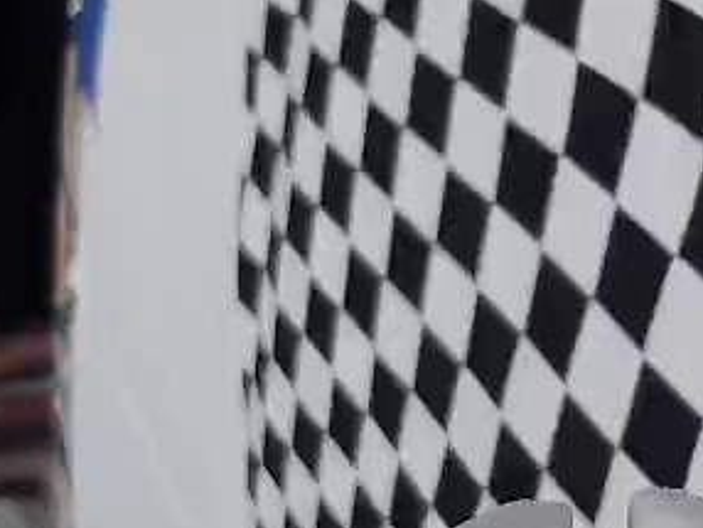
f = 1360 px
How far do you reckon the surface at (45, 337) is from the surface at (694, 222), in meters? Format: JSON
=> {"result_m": 0.707}
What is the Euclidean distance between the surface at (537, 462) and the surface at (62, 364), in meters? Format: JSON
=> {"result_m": 0.499}
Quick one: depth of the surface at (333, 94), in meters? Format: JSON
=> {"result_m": 0.354}
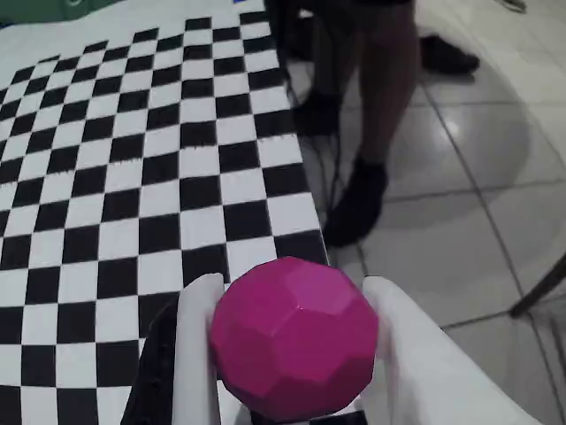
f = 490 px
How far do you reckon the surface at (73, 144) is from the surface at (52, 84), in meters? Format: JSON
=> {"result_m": 0.076}
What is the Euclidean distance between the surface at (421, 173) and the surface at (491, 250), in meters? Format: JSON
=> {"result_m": 0.296}
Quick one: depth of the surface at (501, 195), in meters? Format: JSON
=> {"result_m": 1.290}
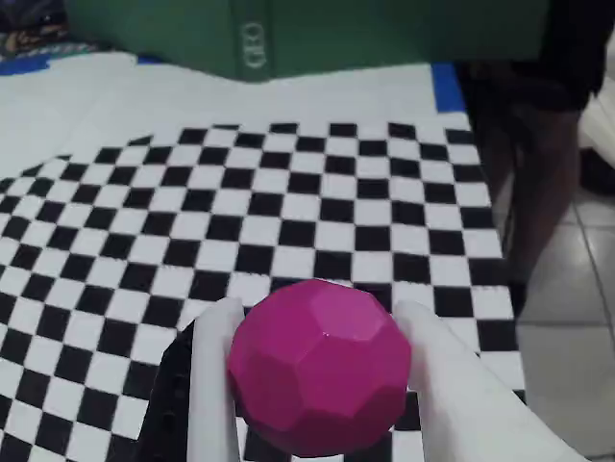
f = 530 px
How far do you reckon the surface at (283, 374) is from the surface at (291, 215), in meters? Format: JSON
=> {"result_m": 0.212}
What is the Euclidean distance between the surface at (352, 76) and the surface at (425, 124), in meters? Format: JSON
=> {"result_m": 0.085}
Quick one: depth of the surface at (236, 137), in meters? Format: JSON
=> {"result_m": 0.345}
